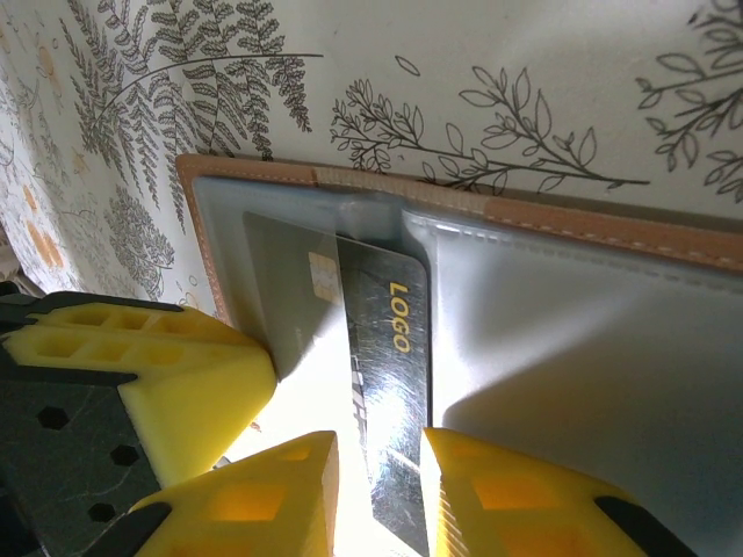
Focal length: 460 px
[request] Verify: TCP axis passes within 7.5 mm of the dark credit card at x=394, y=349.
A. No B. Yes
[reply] A
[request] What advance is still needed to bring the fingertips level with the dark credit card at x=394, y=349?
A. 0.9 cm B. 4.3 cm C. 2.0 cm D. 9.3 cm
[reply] A
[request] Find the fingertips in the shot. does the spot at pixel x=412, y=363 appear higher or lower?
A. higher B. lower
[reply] A
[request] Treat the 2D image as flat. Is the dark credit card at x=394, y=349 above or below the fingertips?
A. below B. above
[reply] B
